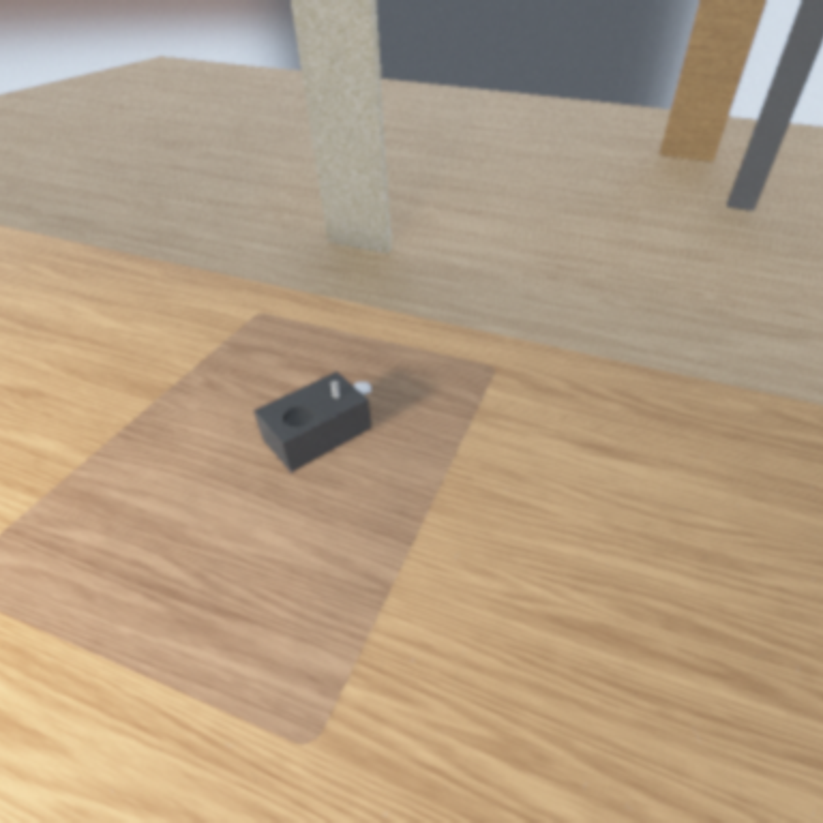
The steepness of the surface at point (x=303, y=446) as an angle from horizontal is 89°.
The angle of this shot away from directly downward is 47°.
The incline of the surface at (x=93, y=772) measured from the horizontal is 0°.
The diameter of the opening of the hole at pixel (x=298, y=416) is 0.028 m.
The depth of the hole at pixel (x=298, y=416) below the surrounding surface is 0.008 m.
